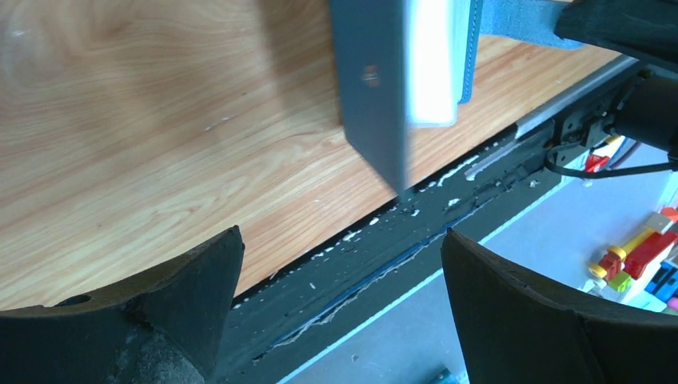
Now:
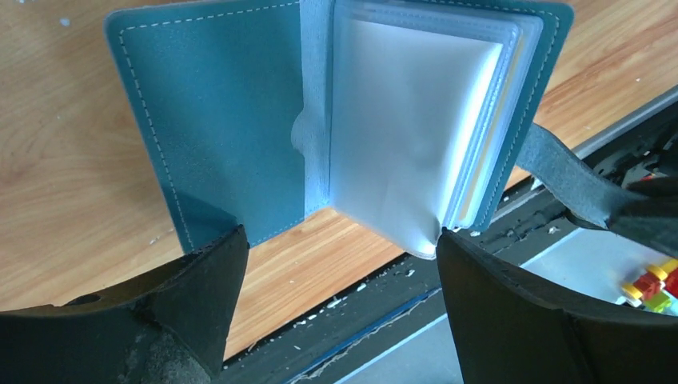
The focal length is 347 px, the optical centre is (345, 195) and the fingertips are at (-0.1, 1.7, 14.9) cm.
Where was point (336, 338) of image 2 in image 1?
[347, 280]
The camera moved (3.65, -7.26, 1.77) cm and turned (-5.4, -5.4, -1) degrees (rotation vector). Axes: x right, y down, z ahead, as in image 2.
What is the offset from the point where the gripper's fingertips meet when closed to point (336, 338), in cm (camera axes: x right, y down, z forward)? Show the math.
Same point in image 1: (347, 280)
Lens distortion: small
With the camera's turn undone = (347, 280) rotated by (5.4, 5.4, 1) degrees = (378, 247)
Disparity in y = 247 − 338 = -91 px
Pixels from centre = 247 − 195 = 52 px
Depth = (focal length × move down − pixels from centre × move ahead) / disparity = (347 × (-7.26) − 52 × 1.77) / (-91) = (-2519.22 − 92.04) / (-91) = -2611.26 / (-91) = 28.7 cm
Right of the camera = (x − centre x) × depth / focal length = (336 − 345) × 28.7 / 347 = -0.7 cm
Down from the camera = (y − centre y) × depth / focal length = (338 − 195) × 28.7 / 347 = 11.8 cm
Offset = (right, down, depth) − fingertips = (-0.7, 11.8, 28.7) − (-0.1, 1.7, 14.9) = (-0.6, 10.1, 13.8) cm
Between the fingers? no
